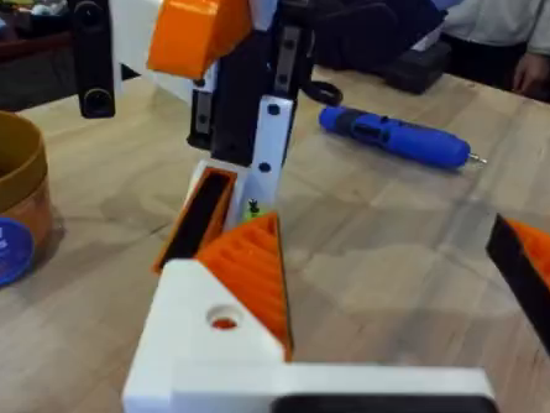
Q1. Estimate the distance between the camera and the point at (418, 344).
A1. 0.347 m.

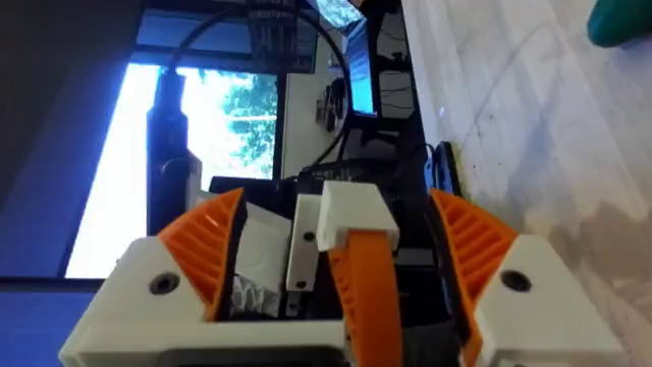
Q2. Estimate the distance between the camera and the point at (10, 57).
A2. 2.738 m.

